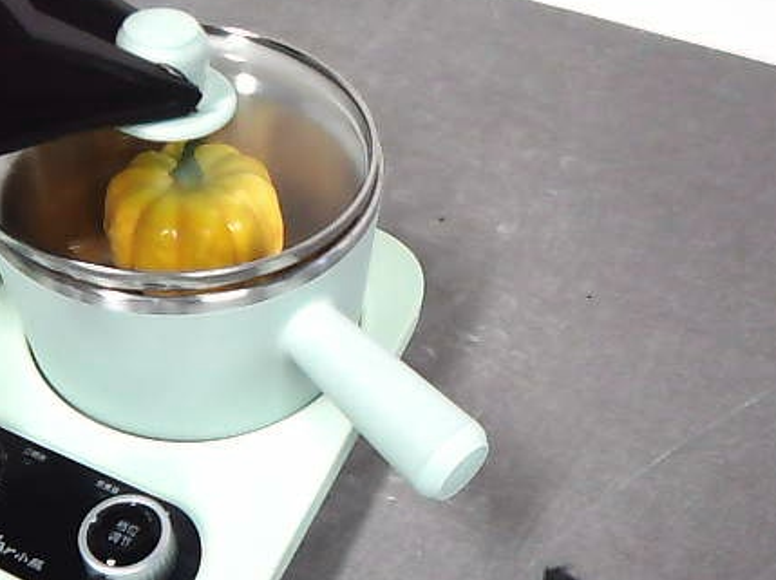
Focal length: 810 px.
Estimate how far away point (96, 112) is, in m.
0.263
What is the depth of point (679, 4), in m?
0.642
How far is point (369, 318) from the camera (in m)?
0.388
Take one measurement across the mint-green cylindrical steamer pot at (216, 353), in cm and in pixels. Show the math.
True span ≈ 14.7 cm
Opposite edges: (47, 380), (371, 244)
Span in the image = √((371 − 47)² + (380 − 244)²) = 351 px
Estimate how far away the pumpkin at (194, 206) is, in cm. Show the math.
True span ≈ 7.7 cm
Opposite edges: (105, 206), (279, 206)
Span in the image = 279 − 105 = 174 px
Distance = focal length × true span / span in the image = 810 × 7.7 / 174 = 35.8 cm
